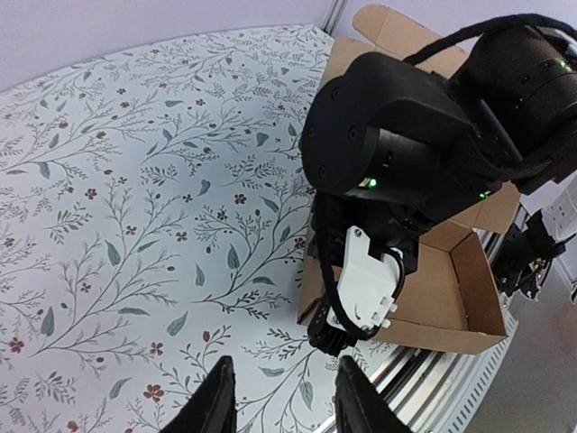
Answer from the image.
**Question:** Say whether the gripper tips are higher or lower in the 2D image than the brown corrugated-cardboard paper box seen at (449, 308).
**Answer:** In the 2D image, the gripper tips appear lower than the brown corrugated-cardboard paper box seen at (449, 308).

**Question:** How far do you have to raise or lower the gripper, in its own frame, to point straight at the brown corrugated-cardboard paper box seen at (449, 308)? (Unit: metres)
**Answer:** Go 0.198 m down.

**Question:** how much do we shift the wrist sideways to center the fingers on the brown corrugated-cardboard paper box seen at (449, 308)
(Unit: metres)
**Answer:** Around 0.232 m to the right.

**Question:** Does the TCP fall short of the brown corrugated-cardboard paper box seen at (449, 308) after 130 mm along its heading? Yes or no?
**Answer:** yes

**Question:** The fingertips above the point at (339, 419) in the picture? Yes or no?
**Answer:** Yes.

